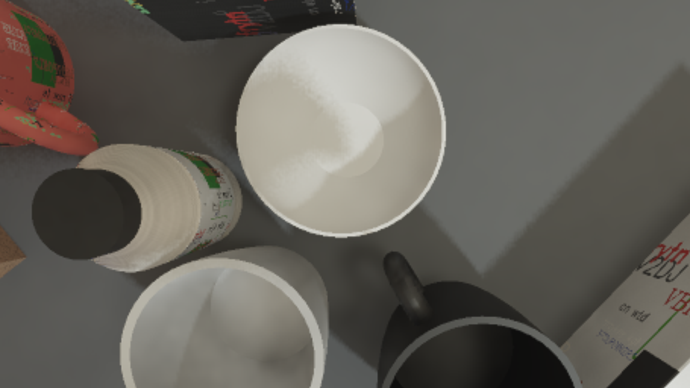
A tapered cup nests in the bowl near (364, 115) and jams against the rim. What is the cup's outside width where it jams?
3.5 inches
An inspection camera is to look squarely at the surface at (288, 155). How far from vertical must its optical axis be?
51 deg
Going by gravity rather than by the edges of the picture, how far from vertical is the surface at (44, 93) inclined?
1 deg
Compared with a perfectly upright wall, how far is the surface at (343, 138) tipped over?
90 deg
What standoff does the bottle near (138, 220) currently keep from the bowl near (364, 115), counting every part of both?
0.6 inches
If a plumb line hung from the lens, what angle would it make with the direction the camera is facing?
4 deg
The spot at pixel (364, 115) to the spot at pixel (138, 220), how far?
5.2 inches
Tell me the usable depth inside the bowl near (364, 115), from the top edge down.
1.7 inches
